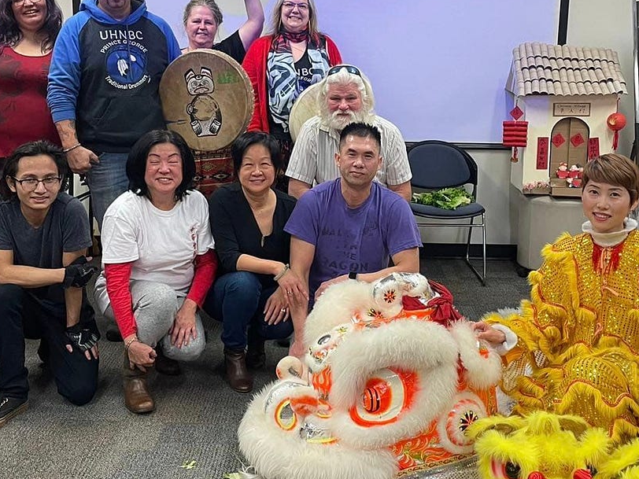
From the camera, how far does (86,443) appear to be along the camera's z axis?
8.64 feet

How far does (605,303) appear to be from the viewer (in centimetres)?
239

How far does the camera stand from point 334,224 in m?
2.87

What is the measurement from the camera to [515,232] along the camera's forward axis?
505 cm

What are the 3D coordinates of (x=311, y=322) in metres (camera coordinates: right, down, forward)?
(-0.03, 0.26, 2.44)

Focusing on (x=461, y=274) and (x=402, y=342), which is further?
(x=461, y=274)

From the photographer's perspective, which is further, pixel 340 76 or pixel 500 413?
pixel 340 76

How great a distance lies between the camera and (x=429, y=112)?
4.95 metres

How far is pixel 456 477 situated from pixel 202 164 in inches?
69.3

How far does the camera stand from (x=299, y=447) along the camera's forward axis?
2.24 m

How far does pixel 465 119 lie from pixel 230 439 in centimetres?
298

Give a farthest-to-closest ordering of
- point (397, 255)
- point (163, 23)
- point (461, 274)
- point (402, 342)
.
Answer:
point (461, 274) → point (163, 23) → point (397, 255) → point (402, 342)

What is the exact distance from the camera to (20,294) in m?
2.83

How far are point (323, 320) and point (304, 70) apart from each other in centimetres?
174

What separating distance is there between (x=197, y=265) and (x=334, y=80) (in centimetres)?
94

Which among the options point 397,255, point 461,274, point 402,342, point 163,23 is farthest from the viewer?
point 461,274

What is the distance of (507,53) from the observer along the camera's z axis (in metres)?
4.85

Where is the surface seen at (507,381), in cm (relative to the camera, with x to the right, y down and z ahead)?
(60, 44, 246)

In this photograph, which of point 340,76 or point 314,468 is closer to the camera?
point 314,468

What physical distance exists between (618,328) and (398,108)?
287 centimetres

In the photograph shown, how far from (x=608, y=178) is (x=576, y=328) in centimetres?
49

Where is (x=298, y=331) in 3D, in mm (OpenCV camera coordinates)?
(-77, 336, 2846)

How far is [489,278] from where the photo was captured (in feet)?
15.5
